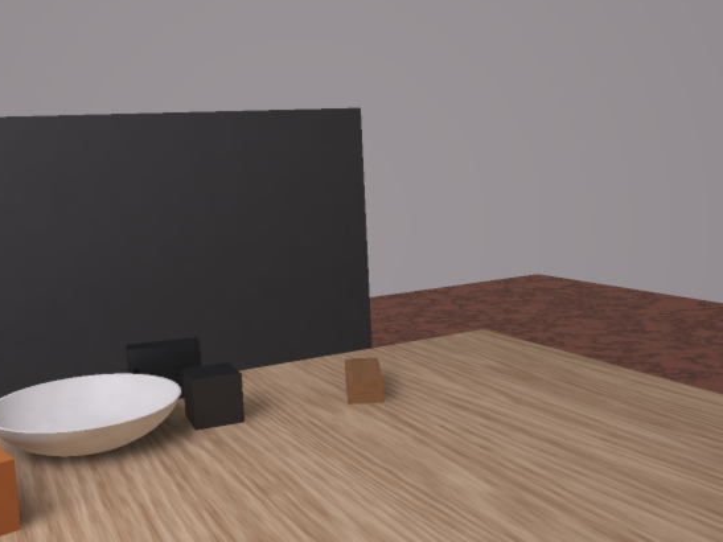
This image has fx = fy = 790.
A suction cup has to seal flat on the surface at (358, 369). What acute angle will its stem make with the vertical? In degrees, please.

Around 0°.

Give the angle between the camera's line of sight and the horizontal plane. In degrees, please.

Around 8°.

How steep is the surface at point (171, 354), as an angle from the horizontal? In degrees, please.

Around 90°.

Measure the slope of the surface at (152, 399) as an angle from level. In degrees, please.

Around 44°.

